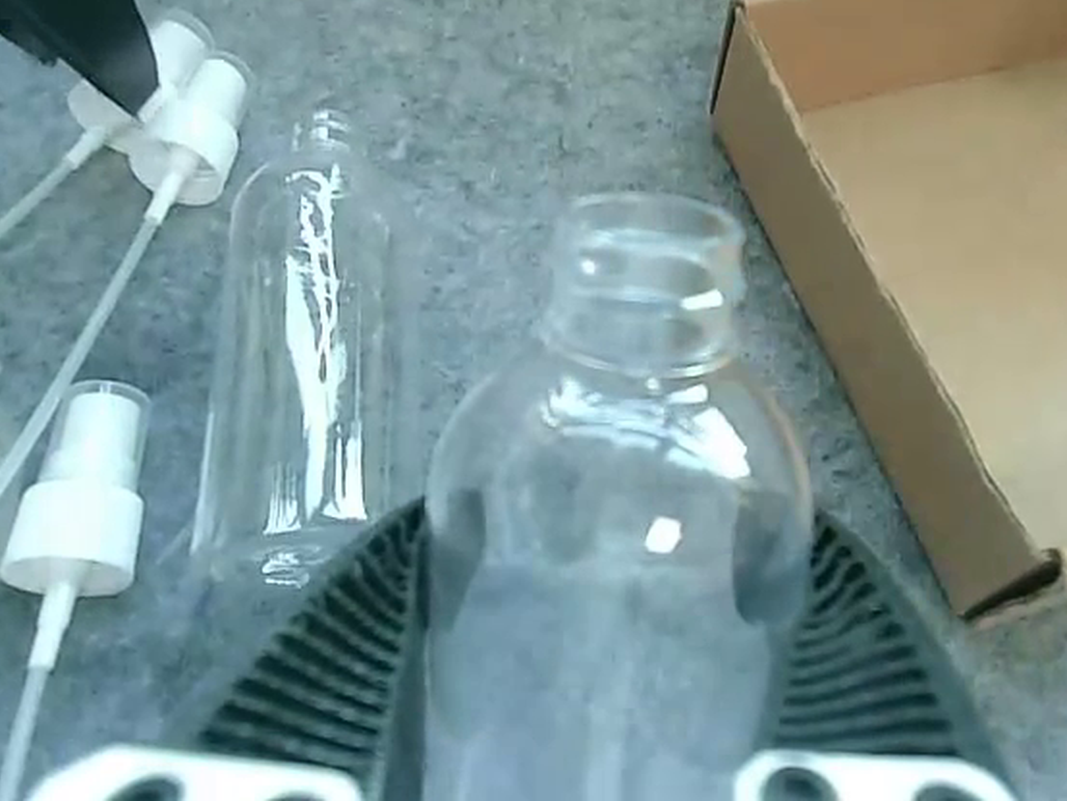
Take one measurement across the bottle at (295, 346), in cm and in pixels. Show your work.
True size ≈ 4.5 cm
Opposite edges: (219, 337), (405, 360)
Size in pixels = √((405 - 219)² + (360 - 337)²) = 187 px
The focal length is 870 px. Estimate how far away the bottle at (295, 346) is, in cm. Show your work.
Distance from the camera = focal length × true size / size in pixels = 870 × 4.5 / 187 = 20.9 cm
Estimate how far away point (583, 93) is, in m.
0.256
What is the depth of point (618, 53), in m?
0.266
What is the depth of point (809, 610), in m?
0.101
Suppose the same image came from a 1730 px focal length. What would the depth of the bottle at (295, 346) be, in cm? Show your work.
Distance from the camera = focal length × true size / size in pixels = 1730 × 4.5 / 187 = 41.6 cm
